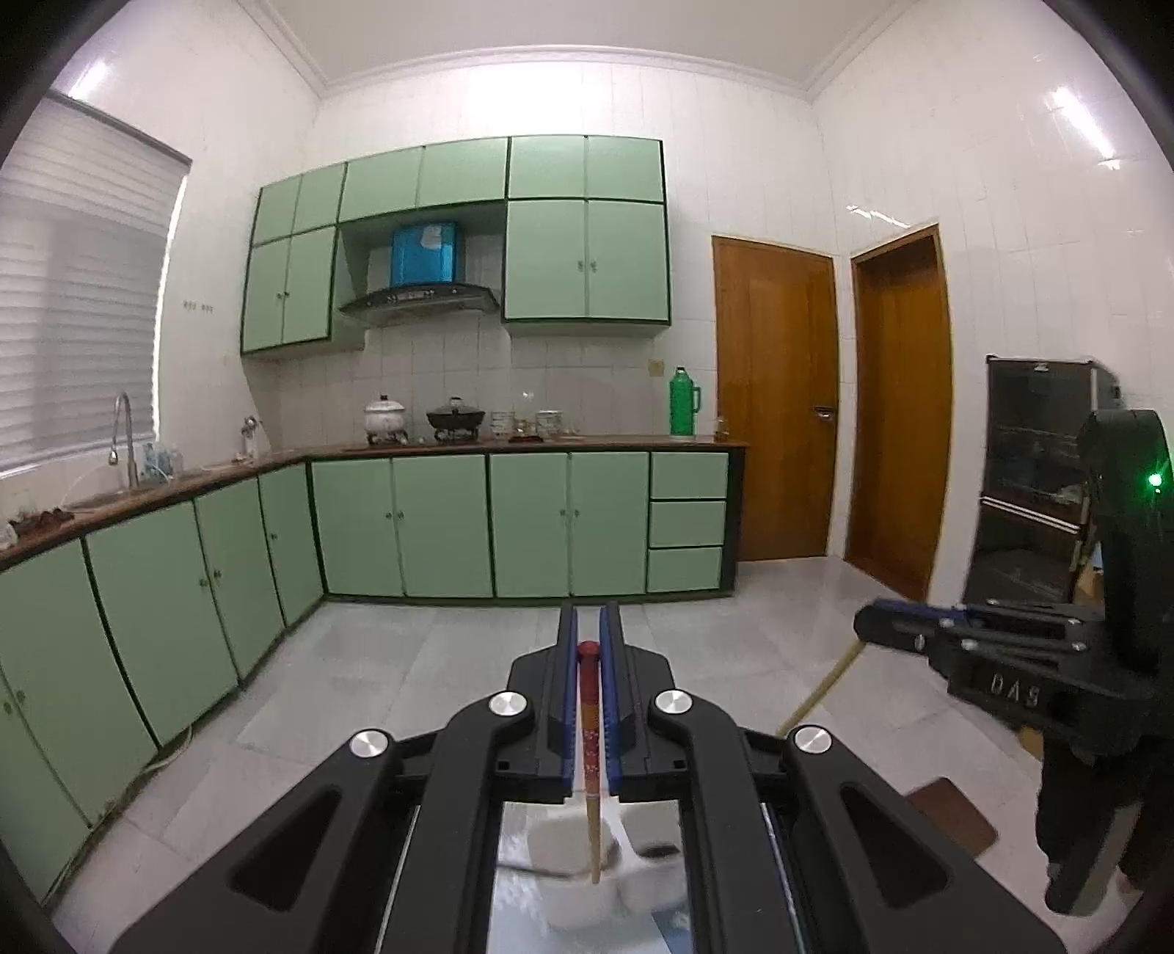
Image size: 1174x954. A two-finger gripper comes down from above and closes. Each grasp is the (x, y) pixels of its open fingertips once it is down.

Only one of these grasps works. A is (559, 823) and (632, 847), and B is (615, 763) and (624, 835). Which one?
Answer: A

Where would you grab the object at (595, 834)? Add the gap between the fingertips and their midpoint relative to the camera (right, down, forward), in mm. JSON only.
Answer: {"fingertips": [[563, 832], [622, 826]], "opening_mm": 27, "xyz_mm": [3, 149, 162]}

